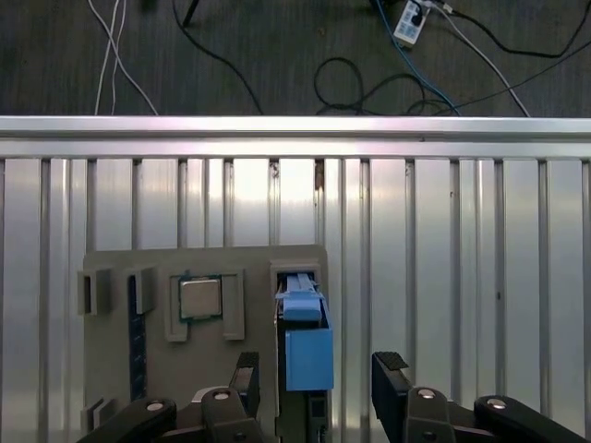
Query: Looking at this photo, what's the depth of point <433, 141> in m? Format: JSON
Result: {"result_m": 0.329}
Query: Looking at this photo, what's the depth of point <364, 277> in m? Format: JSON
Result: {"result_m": 0.323}
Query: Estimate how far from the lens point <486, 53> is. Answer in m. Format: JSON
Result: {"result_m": 1.188}
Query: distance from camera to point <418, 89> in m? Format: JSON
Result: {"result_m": 1.180}
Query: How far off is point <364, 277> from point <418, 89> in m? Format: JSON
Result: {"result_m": 1.044}
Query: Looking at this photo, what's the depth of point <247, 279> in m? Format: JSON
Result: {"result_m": 0.308}
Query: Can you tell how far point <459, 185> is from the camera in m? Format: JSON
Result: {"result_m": 0.325}
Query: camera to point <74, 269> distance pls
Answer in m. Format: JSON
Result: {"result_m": 0.317}
